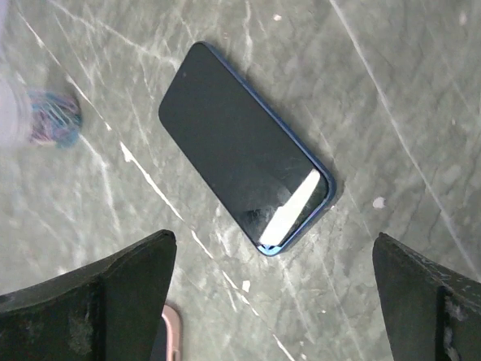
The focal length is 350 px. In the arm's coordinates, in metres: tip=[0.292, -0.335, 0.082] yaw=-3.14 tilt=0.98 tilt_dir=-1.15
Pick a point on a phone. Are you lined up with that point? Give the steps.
Phone: at (270, 182)
Going straight down, the gripper lands at: (336, 225)
Gap right in the image ≈ -0.044 m
Gap up in the image ≈ 0.025 m
Image right, in the arm's axes = (cos(yaw), sin(yaw)) = (cos(-3.14), sin(-3.14)) = (-1.000, -0.002)
Image up, in the arm's axes = (-sin(yaw), cos(yaw)) = (0.002, -1.000)
Move = gap right × image right + gap up × image up = -0.044 × (-1.000, -0.002) + 0.025 × (0.002, -1.000) = (0.044, -0.025) m
Goal = tip + move = (0.292, -0.335) + (0.044, -0.025) = (0.336, -0.360) m
Distance to move = √(0.044² + (-0.025)²) = 0.051 m
Lined up (within 0.02 m)? 0.051 ≥ 0.02, so no
